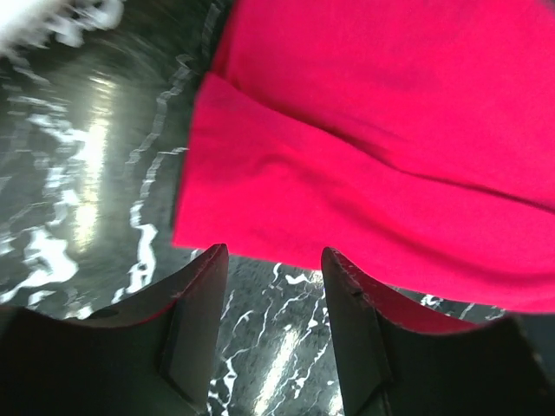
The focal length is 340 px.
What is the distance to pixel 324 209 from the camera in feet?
0.75

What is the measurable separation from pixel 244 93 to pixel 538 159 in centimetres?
22.5

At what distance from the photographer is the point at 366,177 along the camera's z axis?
0.23m

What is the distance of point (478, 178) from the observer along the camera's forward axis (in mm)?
246

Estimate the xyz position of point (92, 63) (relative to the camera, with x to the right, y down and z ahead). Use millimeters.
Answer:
(-92, -73, 165)

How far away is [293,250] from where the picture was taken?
0.24m

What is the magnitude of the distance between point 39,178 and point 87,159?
0.03 meters

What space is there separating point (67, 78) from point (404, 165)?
203 mm

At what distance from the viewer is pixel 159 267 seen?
0.22m

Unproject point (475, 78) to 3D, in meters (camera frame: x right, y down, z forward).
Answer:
(0.124, -0.083, 0.210)

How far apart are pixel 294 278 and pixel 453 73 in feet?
0.56

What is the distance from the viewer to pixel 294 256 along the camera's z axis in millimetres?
241

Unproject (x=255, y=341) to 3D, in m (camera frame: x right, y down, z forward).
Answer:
(-0.019, 0.104, 0.271)

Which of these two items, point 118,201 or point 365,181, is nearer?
point 118,201

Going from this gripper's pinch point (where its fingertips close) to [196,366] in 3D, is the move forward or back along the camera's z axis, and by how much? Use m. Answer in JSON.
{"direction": "back", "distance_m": 0.052}

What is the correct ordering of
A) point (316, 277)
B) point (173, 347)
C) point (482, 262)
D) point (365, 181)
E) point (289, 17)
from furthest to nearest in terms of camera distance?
point (482, 262)
point (316, 277)
point (365, 181)
point (289, 17)
point (173, 347)

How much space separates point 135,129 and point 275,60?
0.276 feet

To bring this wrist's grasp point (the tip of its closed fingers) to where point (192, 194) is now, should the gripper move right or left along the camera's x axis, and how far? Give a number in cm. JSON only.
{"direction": "left", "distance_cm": 5.0}

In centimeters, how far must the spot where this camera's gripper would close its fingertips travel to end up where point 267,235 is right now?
7.8

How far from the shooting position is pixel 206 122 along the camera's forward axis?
0.19 m

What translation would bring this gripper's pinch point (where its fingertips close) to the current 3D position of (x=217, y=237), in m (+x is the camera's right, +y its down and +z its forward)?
(-0.038, -0.003, 0.069)

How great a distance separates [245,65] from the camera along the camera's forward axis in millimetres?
179

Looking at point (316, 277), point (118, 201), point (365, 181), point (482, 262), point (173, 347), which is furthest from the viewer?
point (482, 262)

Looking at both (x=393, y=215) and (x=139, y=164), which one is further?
(x=393, y=215)

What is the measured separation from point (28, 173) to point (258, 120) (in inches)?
5.04

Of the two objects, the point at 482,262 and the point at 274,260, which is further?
the point at 482,262

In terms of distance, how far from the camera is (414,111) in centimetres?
21.2
